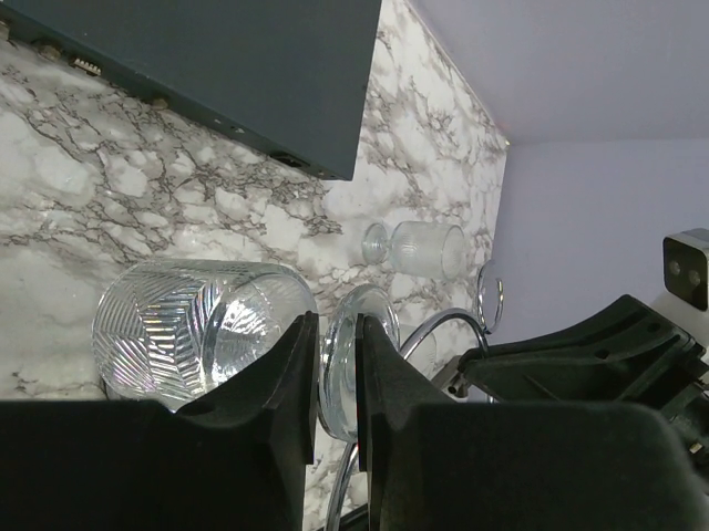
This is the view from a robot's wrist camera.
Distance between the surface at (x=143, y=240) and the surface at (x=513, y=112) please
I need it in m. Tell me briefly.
Looks like 0.775 metres.

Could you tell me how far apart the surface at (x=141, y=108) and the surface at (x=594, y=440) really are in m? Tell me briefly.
Around 0.356 metres, point to point.

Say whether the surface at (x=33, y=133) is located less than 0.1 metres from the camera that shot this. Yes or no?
no

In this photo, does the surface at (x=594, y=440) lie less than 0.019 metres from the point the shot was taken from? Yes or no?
no

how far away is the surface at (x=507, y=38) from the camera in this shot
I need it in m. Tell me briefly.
It's 0.641 metres away.

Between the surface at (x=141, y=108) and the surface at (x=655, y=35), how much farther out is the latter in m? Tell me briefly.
The surface at (x=655, y=35) is farther by 0.270 metres.

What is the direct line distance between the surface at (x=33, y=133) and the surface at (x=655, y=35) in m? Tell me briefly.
Around 0.721 metres.

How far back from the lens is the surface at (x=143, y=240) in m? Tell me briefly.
About 0.325 metres.

